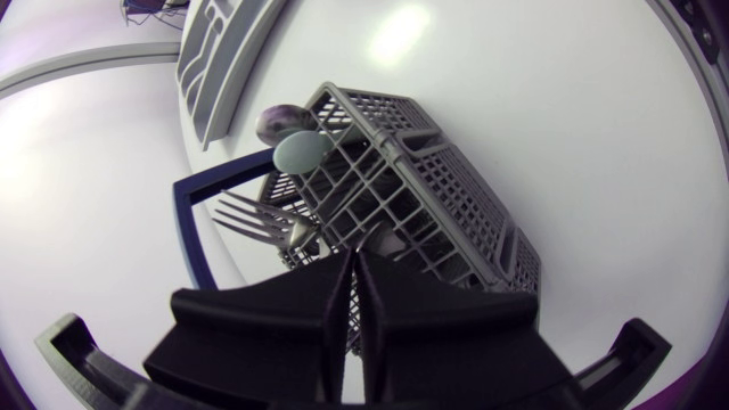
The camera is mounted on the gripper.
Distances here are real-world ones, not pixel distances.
Operator: How far off is the spot at pixel 387,105 from the spot at pixel 294,40? Answer in a sentence.
Robot: distance from the spot at pixel 294,40 to the spot at pixel 387,105 is roughly 22.3 cm
Operator: Quick one: depth of the spot at pixel 537,229? Answer in a sentence.
Robot: The camera sees the spot at pixel 537,229 at a depth of 19.2 cm.
Operator: How far away does the spot at pixel 387,105 sit from the point where this was shot? Answer in a sentence.
Robot: The spot at pixel 387,105 has a depth from the camera of 18.2 cm.
Operator: Depth of the spot at pixel 437,87 from the viewer? Answer in a sentence.
Robot: The camera is separated from the spot at pixel 437,87 by 22.1 cm.
Operator: Give me the range from the camera to the spot at pixel 294,40. Answer in a sentence.
Robot: The spot at pixel 294,40 lies at roughly 31.4 cm from the camera.
Operator: Looking at this photo, what's the depth of the spot at pixel 158,327? Answer in a sentence.
Robot: The camera sees the spot at pixel 158,327 at a depth of 40.7 cm.
Operator: Checking: how far is the spot at pixel 158,327 from the spot at pixel 205,232? Answer in a sentence.
Robot: The 3D distance between the spot at pixel 158,327 and the spot at pixel 205,232 comes to 30.4 cm.
Operator: Does the camera see the spot at pixel 531,285 at a greater distance than the spot at pixel 205,232? True or false?
Robot: False.
